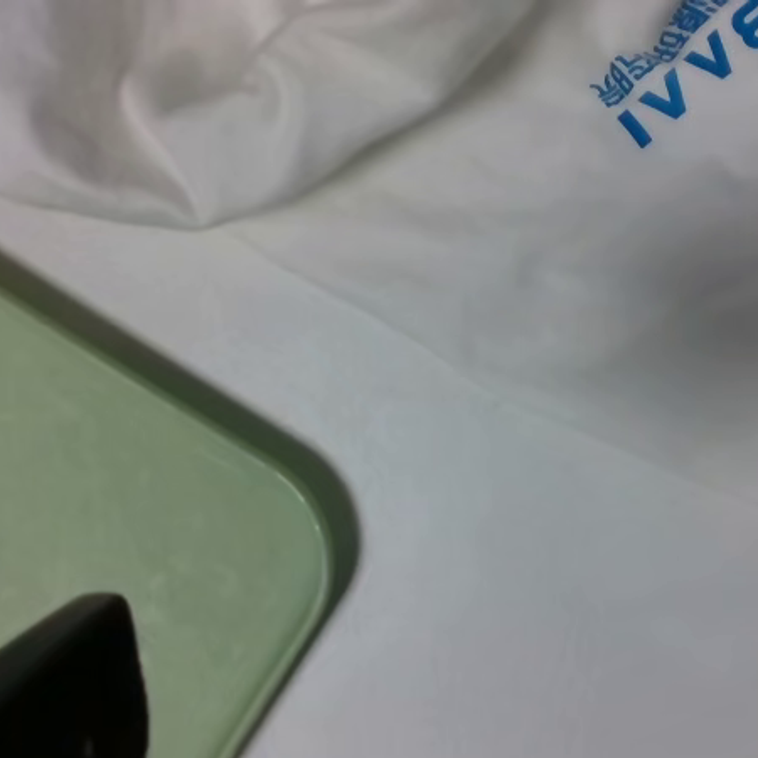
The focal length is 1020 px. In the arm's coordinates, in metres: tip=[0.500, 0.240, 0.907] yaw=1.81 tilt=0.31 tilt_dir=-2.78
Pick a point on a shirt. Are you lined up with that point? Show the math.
Shirt: pixel (674, 302)
Where the gripper would land: (548, 452)
Offset right in the picture: about 0.036 m
Offset up in the picture: about 0.044 m
Picture right, in the arm's axes = (cos(yaw), sin(yaw)) = (cos(1.81), sin(1.81)) = (-0.237, 0.972)
Picture up, in the arm's axes = (-sin(yaw), cos(yaw)) = (-0.972, -0.237)
Move = offset right * picture right + offset up * picture up = 0.036 * (-0.237, 0.972) + 0.044 * (-0.972, -0.237) = (-0.051, 0.025) m
New position = tip + move = (0.500, 0.240) + (-0.051, 0.025) = (0.449, 0.265) m
Distance to move = sqrt((-0.051)^2 + 0.025^2) = 0.057 m
Lined up (within 0.02 m)? 0.057 >= 0.02, so no
